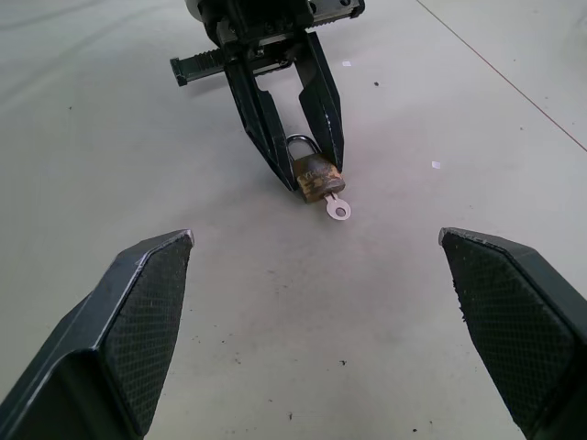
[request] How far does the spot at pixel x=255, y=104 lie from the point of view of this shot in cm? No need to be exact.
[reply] About 17 cm.
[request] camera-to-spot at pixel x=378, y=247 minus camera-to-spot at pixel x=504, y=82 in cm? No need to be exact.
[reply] About -8 cm.
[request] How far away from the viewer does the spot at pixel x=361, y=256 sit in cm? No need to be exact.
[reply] About 18 cm.
